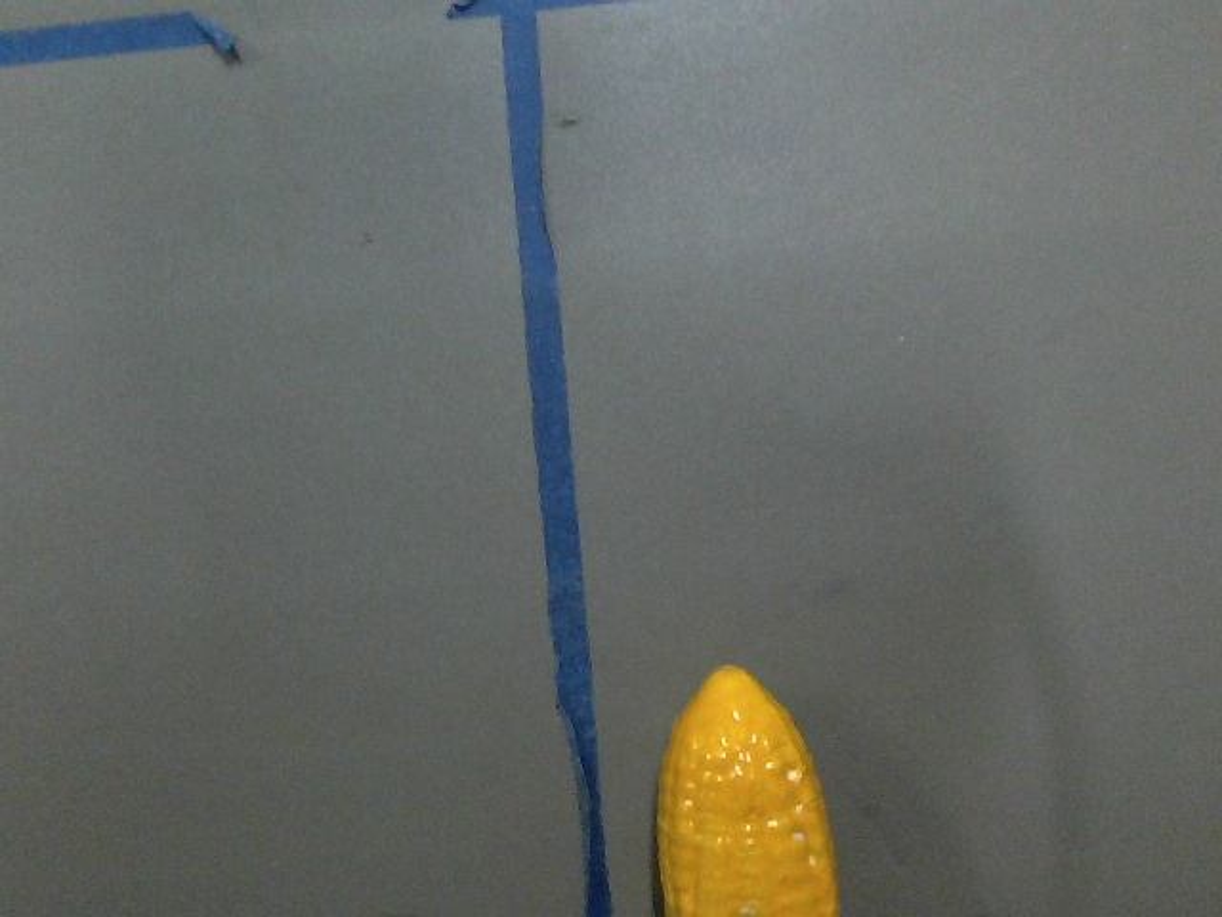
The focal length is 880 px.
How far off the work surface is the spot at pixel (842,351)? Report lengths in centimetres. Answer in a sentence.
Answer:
Its height is 0.0cm.
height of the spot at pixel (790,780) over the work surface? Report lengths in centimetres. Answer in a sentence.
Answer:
Its height is 3.0cm.
